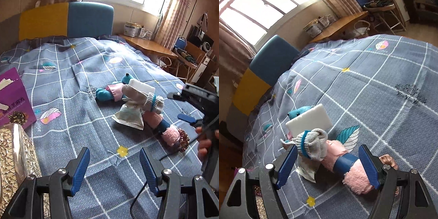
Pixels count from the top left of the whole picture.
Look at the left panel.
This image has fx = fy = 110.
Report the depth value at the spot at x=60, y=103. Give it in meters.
0.308

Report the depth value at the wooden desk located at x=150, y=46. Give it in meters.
0.932

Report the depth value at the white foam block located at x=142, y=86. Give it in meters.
0.319

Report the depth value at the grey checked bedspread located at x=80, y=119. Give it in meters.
0.286

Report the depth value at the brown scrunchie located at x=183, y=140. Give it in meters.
0.265

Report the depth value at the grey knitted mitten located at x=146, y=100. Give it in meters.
0.277

